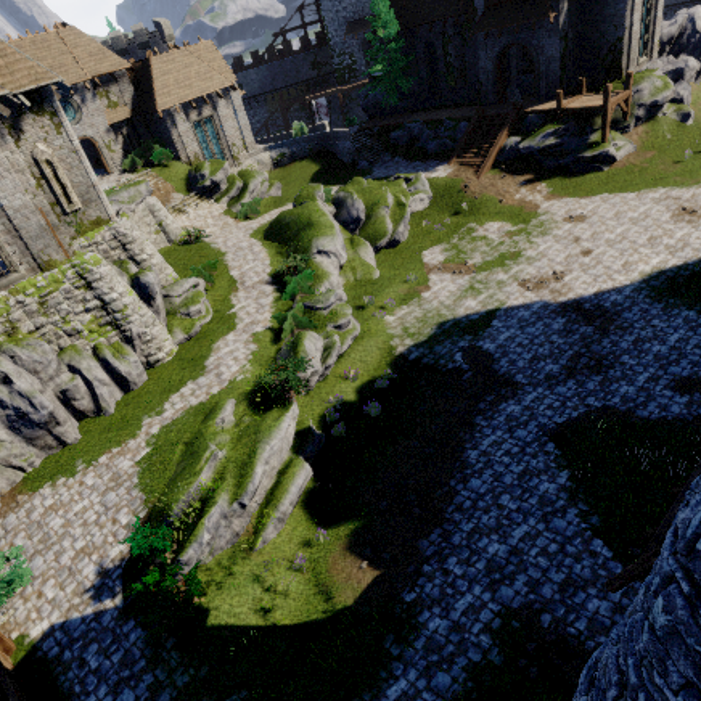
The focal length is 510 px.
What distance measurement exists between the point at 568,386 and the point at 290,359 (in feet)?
34.3

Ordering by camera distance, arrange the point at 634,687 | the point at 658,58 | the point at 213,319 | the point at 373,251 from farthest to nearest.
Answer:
the point at 658,58 > the point at 373,251 > the point at 213,319 > the point at 634,687

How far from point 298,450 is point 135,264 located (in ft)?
44.4

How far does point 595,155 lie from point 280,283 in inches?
874

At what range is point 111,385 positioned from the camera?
2082cm

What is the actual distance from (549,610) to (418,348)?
12.8m

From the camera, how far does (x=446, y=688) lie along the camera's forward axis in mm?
11265

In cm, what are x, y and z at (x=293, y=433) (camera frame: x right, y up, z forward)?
(-209, -304, 1815)

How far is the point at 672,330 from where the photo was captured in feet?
67.9

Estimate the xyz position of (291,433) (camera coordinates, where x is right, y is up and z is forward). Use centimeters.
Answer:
(-212, -300, 1795)

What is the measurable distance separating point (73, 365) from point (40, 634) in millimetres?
10220

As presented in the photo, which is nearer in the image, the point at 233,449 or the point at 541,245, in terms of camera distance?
the point at 233,449

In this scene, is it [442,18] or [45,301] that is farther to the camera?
[442,18]

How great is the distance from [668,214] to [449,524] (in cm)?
2260

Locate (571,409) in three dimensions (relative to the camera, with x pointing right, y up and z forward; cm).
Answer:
(773, -216, 1823)

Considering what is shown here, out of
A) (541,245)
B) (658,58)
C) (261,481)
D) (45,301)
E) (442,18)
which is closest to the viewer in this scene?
(261,481)

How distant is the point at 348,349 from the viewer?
2324 centimetres

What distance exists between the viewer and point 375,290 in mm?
28009

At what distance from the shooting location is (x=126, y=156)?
137ft

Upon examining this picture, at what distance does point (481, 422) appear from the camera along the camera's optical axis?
18.6 meters

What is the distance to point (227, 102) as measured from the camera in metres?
43.6

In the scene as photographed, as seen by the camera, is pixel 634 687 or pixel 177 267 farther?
pixel 177 267

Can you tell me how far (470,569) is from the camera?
44.8 ft
